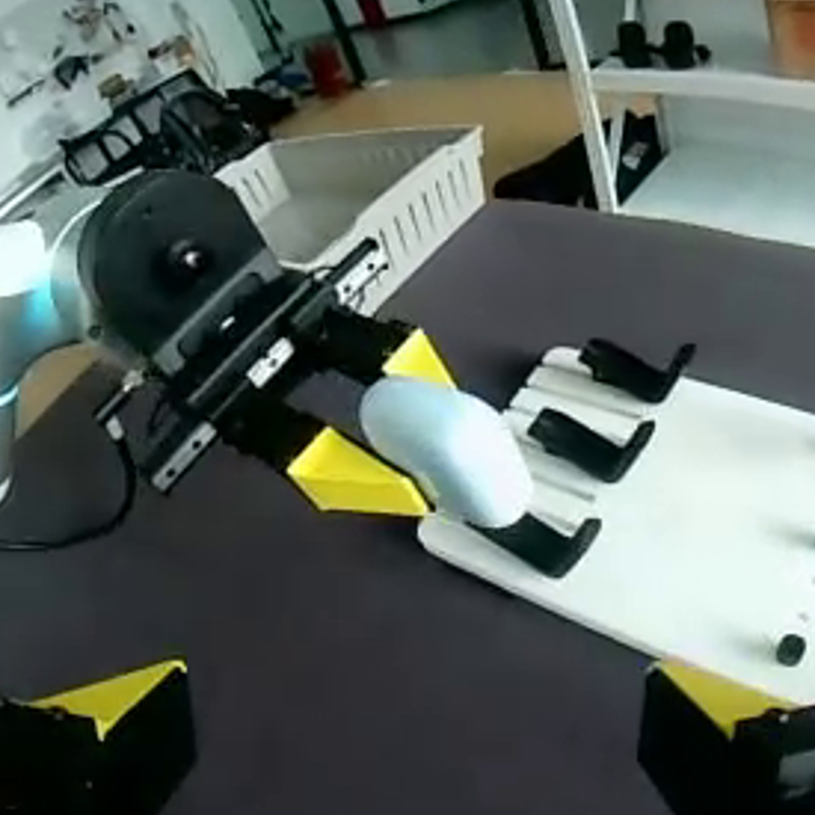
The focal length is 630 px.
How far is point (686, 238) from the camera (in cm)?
44.9
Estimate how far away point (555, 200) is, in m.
1.703
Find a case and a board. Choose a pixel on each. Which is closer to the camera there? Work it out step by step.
Case: at (448, 448), depth ≈ 16.6 cm
Board: at (709, 523), depth ≈ 28.4 cm
Comparison: 16.6 < 28.4
Closer to the camera: case
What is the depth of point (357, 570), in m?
0.340
